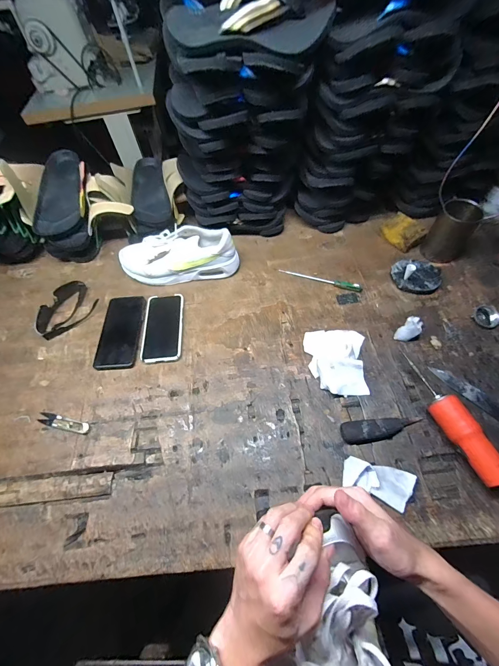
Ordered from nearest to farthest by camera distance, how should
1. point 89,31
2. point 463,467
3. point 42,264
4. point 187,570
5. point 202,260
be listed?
point 187,570 → point 463,467 → point 202,260 → point 42,264 → point 89,31

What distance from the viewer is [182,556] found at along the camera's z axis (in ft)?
1.294

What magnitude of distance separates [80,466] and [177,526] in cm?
18.8

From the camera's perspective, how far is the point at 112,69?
1.241 metres

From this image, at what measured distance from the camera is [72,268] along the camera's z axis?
0.711 metres

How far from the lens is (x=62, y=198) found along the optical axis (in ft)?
2.267

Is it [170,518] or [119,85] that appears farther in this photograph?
[119,85]

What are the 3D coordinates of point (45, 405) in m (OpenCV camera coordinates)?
(-0.371, 0.132, 0.520)

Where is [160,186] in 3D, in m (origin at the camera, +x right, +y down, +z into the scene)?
(-0.223, -0.368, 0.720)

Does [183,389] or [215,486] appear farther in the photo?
[183,389]

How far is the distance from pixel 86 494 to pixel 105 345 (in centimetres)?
26.4

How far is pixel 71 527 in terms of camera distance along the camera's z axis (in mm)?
420

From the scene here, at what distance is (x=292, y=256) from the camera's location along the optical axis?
0.691 m

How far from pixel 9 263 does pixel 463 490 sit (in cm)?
106.2

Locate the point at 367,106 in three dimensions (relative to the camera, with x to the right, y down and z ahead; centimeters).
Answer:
(20.6, -39.5, 49.8)

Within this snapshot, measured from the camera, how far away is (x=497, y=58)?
0.473 meters

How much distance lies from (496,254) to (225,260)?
59.1cm

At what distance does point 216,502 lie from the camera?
0.425 metres

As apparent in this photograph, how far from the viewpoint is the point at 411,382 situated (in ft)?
1.644

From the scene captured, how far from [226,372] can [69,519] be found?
0.324 metres

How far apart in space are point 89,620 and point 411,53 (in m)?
1.648

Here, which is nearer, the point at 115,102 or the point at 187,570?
the point at 187,570

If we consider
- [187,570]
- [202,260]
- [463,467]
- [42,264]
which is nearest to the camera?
[187,570]
